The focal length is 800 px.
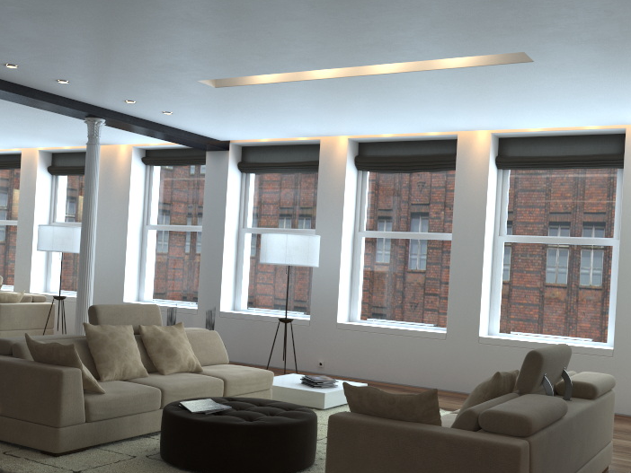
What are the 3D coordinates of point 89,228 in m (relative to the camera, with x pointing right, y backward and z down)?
(-2.56, -8.98, -0.09)

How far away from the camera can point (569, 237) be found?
9.02m

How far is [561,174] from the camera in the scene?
29.9 feet

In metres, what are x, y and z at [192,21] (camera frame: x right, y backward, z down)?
(-0.85, -5.57, -1.49)

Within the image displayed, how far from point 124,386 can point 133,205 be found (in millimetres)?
6483

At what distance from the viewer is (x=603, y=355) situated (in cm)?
840

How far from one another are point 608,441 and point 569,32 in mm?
2827

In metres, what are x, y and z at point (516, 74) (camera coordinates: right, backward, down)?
(1.62, -6.52, -1.30)

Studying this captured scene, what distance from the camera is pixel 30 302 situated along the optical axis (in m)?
11.6

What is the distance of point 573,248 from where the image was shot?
896 cm

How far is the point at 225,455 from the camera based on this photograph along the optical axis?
190 inches

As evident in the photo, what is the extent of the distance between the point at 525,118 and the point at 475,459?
5.23m

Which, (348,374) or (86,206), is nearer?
(86,206)

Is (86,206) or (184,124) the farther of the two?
(184,124)

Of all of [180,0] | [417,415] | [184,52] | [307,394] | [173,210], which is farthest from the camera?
[173,210]

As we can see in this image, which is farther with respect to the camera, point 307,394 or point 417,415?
point 307,394

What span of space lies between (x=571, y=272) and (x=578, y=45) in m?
3.89

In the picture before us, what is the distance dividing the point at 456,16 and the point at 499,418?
2631 mm

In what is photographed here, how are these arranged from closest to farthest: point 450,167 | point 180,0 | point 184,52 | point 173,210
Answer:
point 180,0, point 184,52, point 450,167, point 173,210

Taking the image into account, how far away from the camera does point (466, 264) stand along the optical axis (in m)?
9.22

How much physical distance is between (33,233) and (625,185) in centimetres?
901

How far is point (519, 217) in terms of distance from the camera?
9327mm

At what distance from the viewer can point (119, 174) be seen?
473 inches
